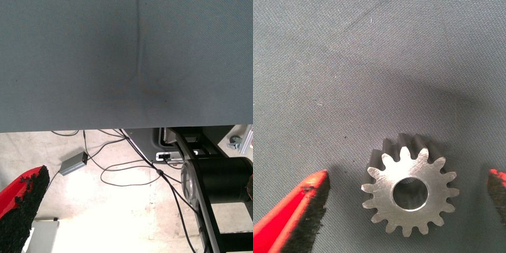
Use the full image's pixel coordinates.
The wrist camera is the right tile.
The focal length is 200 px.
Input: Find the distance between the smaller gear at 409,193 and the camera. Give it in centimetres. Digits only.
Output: 9.3
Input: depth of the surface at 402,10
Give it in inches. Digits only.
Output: 3.7
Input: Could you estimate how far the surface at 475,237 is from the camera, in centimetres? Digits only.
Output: 11.3
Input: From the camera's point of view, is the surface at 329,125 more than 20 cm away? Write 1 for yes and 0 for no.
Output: 0
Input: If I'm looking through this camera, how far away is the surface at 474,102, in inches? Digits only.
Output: 3.9
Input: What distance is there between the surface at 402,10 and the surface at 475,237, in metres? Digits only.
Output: 0.129
